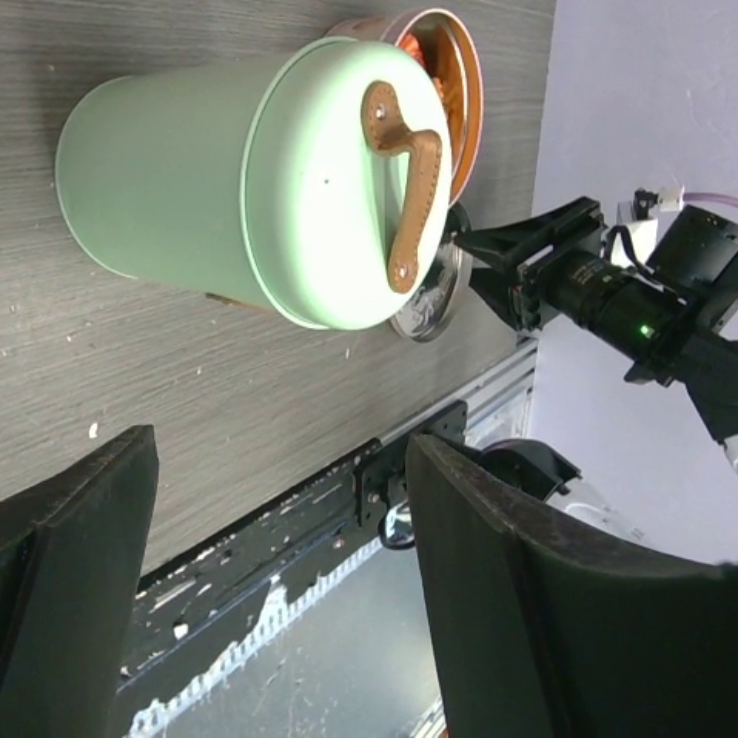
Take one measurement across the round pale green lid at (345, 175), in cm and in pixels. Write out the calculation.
True span ≈ 9.8 cm
Endpoints: (331, 326), (359, 43)
Span in the image = √((359 - 331)² + (326 - 43)²) = 284 px
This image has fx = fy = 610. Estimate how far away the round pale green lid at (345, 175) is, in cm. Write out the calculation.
Depth = focal length · true span / span in the image = 610 · 9.8 / 284 = 21.0 cm
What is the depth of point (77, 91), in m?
0.293
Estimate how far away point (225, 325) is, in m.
0.402
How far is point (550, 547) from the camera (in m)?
0.076
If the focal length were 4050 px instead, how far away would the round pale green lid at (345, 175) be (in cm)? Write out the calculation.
Depth = focal length · true span / span in the image = 4050 · 9.8 / 284 = 139.8 cm
